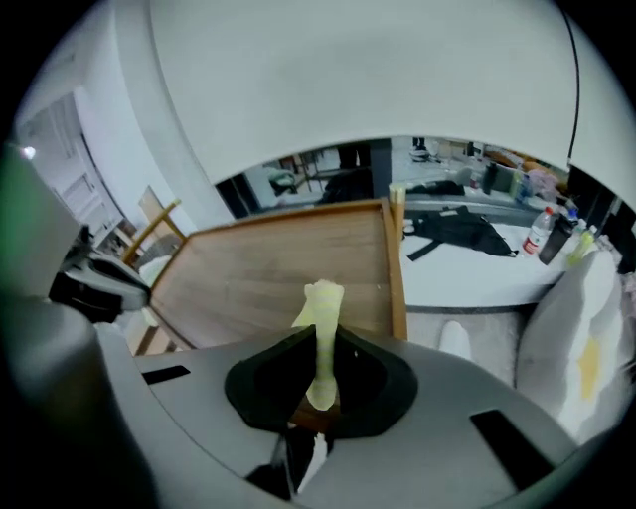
**Question:** please estimate depth for the point at (259, 271)
Use a full sentence.
**Answer:** Along the camera's viewing axis, the point at (259, 271) is 22.4 cm out.

**Question:** Estimate the camera's range to the point at (429, 154). Use a full sentence.
**Answer:** The distance between the lens and the point at (429, 154) is 225.2 cm.

**Question:** Depth to the point at (446, 275), please. Use a full sentence.
**Answer:** Measured from the camera, the point at (446, 275) is 40.8 cm away.

**Question:** Which is the more distant of the point at (414, 222) and the point at (278, 202)? Use a full sentence.
**Answer:** Of the point at (414, 222) and the point at (278, 202), the camera is farther from the point at (278, 202).

**Question:** From this vantage point, how far off is the point at (221, 296)? Use a full sentence.
**Answer:** Looking through the camera, the point at (221, 296) is about 21.4 cm away.

**Question:** How far does the point at (424, 212) lie from the point of view of this shot? Use a full sentence.
**Answer:** The point at (424, 212) lies at roughly 57.9 cm from the camera.

**Question:** Between the point at (446, 275) and the point at (429, 154), what's the distance? Use a full sentence.
**Answer:** A straight line from the point at (446, 275) to the point at (429, 154) would be 318.6 cm long.

**Question:** Say how far the point at (278, 202) is from the point at (414, 222). Use a full sentence.
**Answer:** Taking depth into account, the point at (278, 202) and the point at (414, 222) are 100.3 cm apart.

